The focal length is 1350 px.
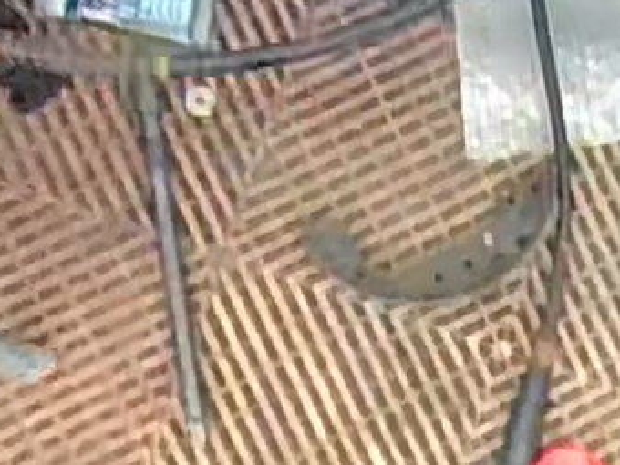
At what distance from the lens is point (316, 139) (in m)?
0.943

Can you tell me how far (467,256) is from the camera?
92.9cm

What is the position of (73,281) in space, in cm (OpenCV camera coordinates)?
(-15.7, 3.2, 95.4)

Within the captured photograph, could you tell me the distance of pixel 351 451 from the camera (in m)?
0.950

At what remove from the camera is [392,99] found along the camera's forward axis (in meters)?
0.938

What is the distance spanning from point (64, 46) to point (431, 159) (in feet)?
0.847

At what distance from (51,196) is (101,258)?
0.175 ft

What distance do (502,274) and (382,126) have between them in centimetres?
13.2

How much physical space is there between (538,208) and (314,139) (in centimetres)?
16.3

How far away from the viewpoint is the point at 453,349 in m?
0.937

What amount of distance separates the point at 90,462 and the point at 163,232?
16.0 centimetres

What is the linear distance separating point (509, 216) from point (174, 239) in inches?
8.96

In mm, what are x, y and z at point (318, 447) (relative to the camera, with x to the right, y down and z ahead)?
(7, 147, 951)

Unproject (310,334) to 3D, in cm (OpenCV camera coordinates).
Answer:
(0.2, 7.0, 94.7)

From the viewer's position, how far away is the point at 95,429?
949 millimetres

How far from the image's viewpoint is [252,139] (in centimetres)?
94.7

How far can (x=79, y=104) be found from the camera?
37.18 inches

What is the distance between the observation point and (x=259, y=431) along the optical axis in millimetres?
953
